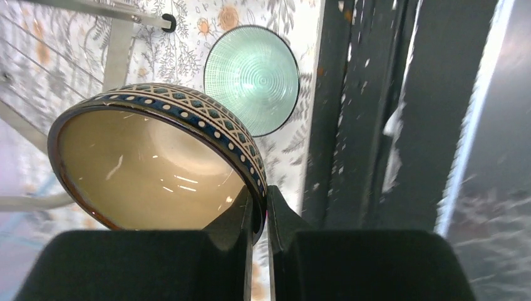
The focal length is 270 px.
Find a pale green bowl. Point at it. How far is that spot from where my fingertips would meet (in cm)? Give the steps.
Where the fingertips would meet: at (262, 187), depth ≈ 14.9 cm
Pale green bowl: at (251, 69), depth ≈ 30.7 cm
Forward = object depth − fingertip depth = 30.7 − 14.9 = 15.8 cm
Right of the fingertips ≈ -1.5 cm
Down from the fingertips ≈ -11.5 cm
Distance = √(forward² + right² + down²) = √(15.8² + (-1.5)² + (-11.5)²) = 19.6 cm
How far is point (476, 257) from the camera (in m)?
0.281
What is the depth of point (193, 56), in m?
0.366
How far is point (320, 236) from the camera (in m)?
0.034
